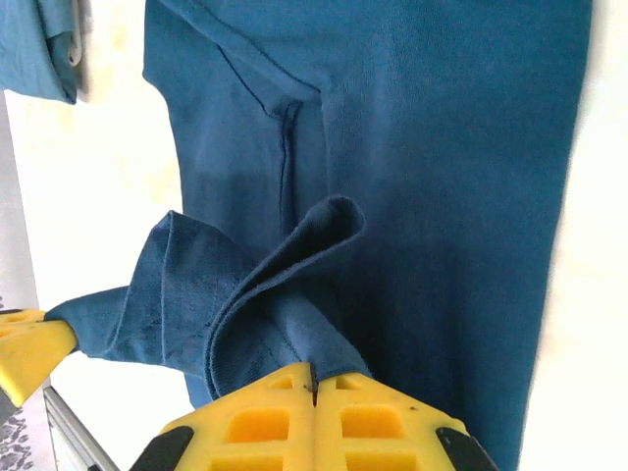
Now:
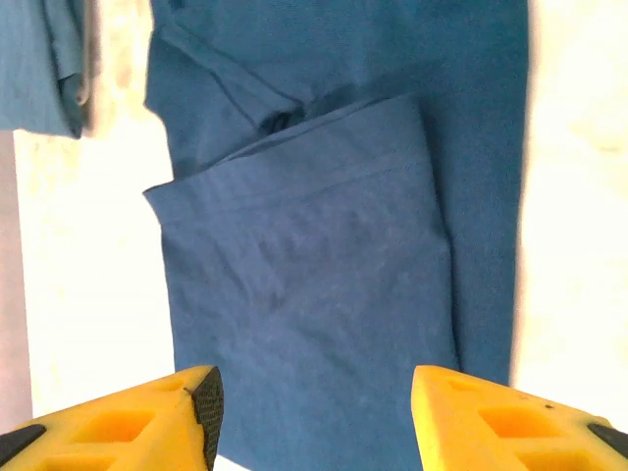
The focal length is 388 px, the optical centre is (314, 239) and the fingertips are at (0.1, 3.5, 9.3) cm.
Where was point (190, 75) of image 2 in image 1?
[193, 46]
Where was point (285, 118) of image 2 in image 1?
[298, 105]
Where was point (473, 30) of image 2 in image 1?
[527, 27]
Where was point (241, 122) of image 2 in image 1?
[251, 103]
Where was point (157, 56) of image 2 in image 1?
[155, 21]
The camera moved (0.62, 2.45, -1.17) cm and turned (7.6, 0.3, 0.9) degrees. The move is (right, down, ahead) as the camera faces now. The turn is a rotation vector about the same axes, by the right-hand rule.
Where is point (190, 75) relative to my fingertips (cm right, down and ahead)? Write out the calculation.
Same point in image 1: (193, 46)
Lens distortion: small
Without the rotation = (193, 46) rotated by (-7.6, -0.3, -0.9) degrees = (195, 108)
Shift in y = 108 − 75 = 33 px
Pixels from centre = 108 − 239 = -131 px
Depth = (focal length × move down − pixels from centre × move ahead) / shift = (388 × 2.45 − (-131) × (-1.17)) / 33 = (950.6 − 153.27) / 33 = 797.33 / 33 = 24.2 cm
Right of the camera ≈ -7.8 cm
Down from the camera ≈ -10.4 cm
From the fingertips = (right, down, depth) − fingertips = (-7.8, -10.4, 24.2) − (0.1, 3.5, 9.3) = (-7.9, -13.9, 14.9) cm
Between the fingers? no
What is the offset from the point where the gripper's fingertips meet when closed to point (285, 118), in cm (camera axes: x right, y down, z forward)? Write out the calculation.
Same point in image 1: (298, 105)
Lens distortion: small
Without the rotation = (298, 105) rotated by (-7.6, -0.3, -0.9) degrees = (295, 161)
Shift in y = 161 − 118 = 43 px
Pixels from centre = 161 − 239 = -78 px
Depth = (focal length × move down − pixels from centre × move ahead) / shift = (388 × 2.45 − (-78) × (-1.17)) / 43 = (950.6 − 91.26) / 43 = 859.34 / 43 = 20.0 cm
Right of the camera = (x − centre x) × depth / focal length = (285 − 314) × 20.0 / 388 = -1.5 cm
Down from the camera = (y − centre y) × depth / focal length = (118 − 239) × 20.0 / 388 = -6.2 cm
From the fingertips = (right, down, depth) − fingertips = (-1.5, -6.2, 20.0) − (0.1, 3.5, 9.3) = (-1.6, -9.7, 10.7) cm
Between the fingers? no
